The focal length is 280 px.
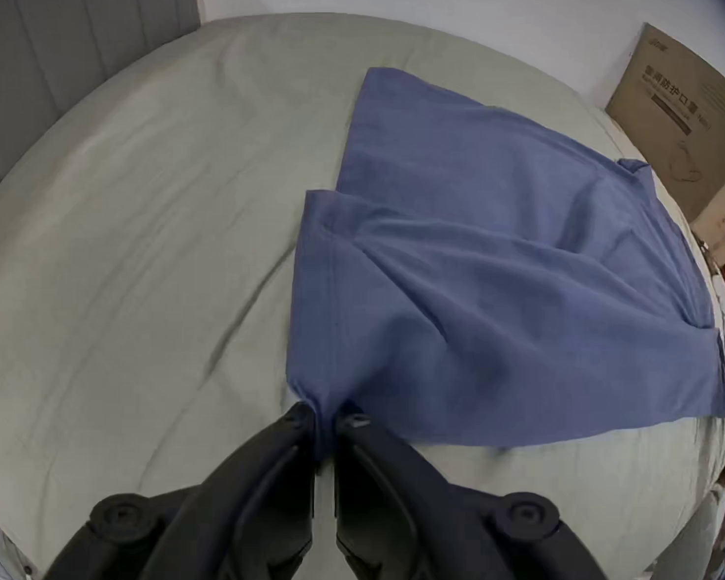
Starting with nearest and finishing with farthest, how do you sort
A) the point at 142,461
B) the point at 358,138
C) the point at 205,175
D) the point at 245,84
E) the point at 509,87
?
the point at 142,461, the point at 205,175, the point at 358,138, the point at 245,84, the point at 509,87

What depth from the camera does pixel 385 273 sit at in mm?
136

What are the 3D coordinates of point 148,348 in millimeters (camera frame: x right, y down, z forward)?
(-102, 29, 106)

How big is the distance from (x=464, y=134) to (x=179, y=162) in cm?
24.6

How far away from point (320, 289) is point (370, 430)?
0.222ft

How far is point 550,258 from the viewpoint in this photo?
149mm

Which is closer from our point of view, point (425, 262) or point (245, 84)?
point (425, 262)

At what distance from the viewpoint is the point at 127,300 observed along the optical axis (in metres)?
0.114

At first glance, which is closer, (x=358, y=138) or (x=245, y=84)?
(x=358, y=138)

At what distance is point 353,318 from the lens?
118 millimetres

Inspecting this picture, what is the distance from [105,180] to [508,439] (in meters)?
0.325

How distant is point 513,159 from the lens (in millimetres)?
218

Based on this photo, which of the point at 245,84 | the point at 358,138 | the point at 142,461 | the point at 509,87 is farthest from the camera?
the point at 509,87

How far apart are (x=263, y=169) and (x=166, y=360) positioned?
0.444ft

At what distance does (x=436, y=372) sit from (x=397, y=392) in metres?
0.019

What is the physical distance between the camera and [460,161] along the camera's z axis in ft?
0.667

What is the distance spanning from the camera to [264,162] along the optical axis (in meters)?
0.174

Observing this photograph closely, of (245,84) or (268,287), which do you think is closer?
(268,287)

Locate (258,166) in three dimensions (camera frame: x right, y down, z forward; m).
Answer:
(-0.069, -0.086, 0.172)

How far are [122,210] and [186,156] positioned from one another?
66 millimetres

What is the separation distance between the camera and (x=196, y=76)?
0.822ft

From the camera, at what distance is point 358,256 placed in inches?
5.41

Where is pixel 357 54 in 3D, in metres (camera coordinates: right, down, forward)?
(0.007, -0.352, 0.323)
